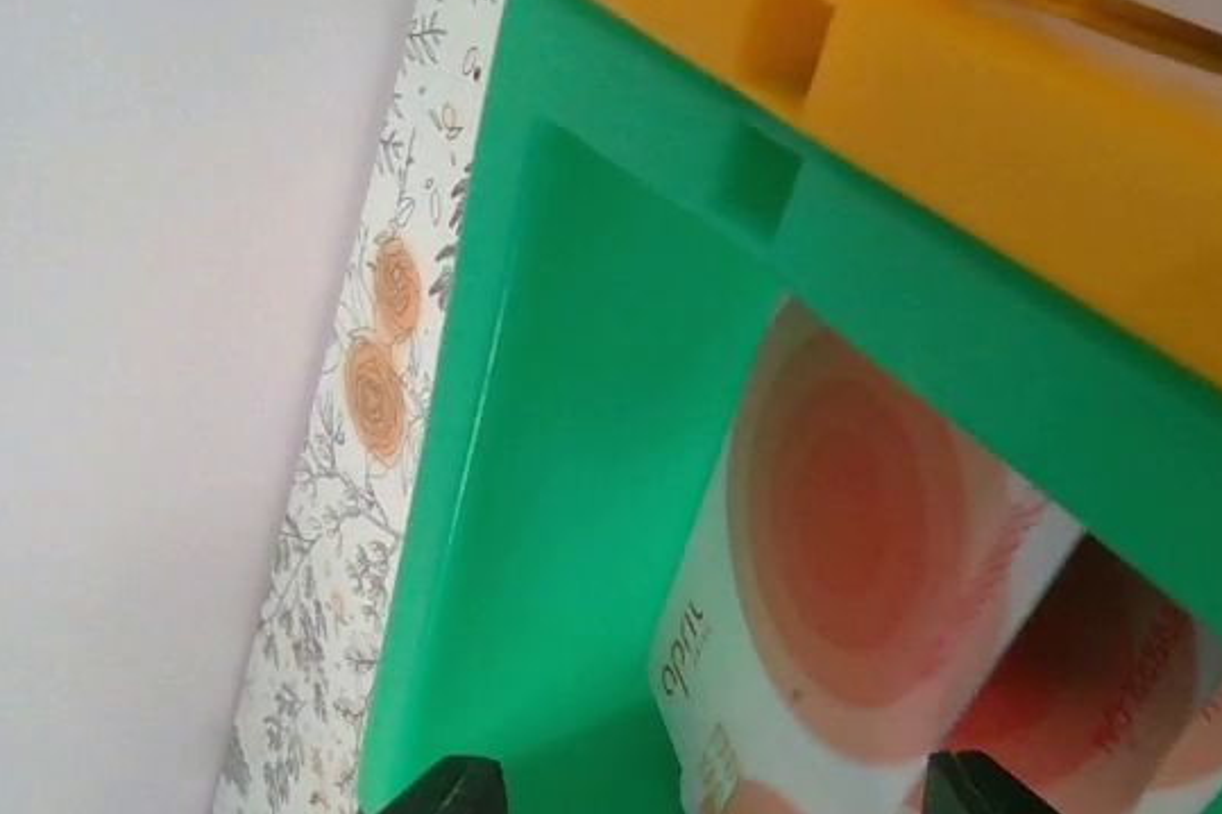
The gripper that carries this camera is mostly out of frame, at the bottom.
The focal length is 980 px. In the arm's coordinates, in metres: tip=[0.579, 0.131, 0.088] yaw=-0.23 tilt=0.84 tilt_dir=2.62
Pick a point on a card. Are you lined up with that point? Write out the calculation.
Card: at (853, 567)
Where the gripper would land, going straight down: (849, 743)
Gap right in the picture ≈ 0.000 m
Gap up in the picture ≈ 0.021 m
Picture right, in the arm's axes = (cos(yaw), sin(yaw)) = (cos(-0.23), sin(-0.23)) = (0.974, -0.228)
Picture up, in the arm's axes = (-sin(yaw), cos(yaw)) = (0.228, 0.974)
Move = gap right × picture right + gap up × picture up = 0.000 × (0.974, -0.228) + 0.021 × (0.228, 0.974) = (0.005, 0.020) m
New position = tip + move = (0.579, 0.131) + (0.005, 0.020) = (0.584, 0.151) m
Length of the move = √(0.005² + 0.020²) = 0.021 m
Lined up (within 0.02 m)? 0.021 ≥ 0.02, so no
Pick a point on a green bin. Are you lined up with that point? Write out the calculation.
Green bin: at (583, 431)
Where the gripper would land, going straight down: (849, 743)
Gap right in the picture ≈ -0.029 m
Gap up in the picture ≈ 0.033 m
Picture right, in the arm's axes = (cos(yaw), sin(yaw)) = (cos(-0.23), sin(-0.23)) = (0.974, -0.228)
Picture up, in the arm's axes = (-sin(yaw), cos(yaw)) = (0.228, 0.974)
Move = gap right × picture right + gap up × picture up = -0.029 × (0.974, -0.228) + 0.033 × (0.228, 0.974) = (-0.021, 0.039) m
New position = tip + move = (0.579, 0.131) + (-0.021, 0.039) = (0.558, 0.170) m
Length of the move = √((-0.021)² + 0.039²) = 0.044 m
Lined up (within 0.02 m)? 0.044 ≥ 0.02, so no
